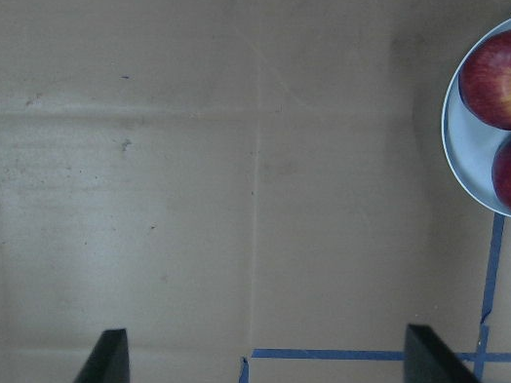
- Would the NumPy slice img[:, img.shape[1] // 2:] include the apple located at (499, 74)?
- yes
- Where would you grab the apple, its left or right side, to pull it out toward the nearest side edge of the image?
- right
